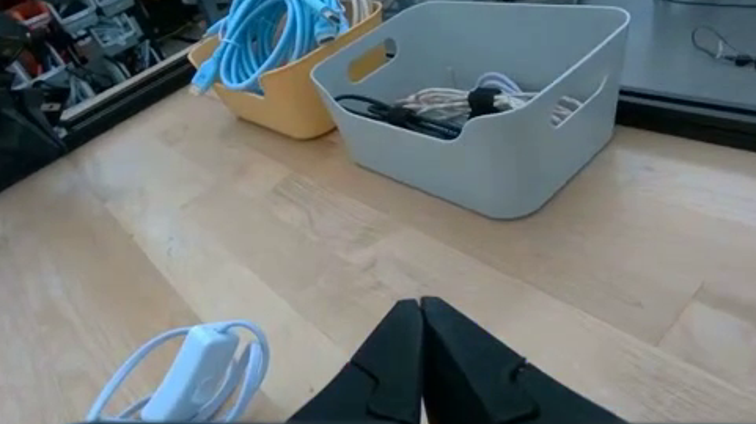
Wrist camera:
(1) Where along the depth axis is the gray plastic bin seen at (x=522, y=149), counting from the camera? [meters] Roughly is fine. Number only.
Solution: 0.28
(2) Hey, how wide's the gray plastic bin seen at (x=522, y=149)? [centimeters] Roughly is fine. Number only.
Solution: 20
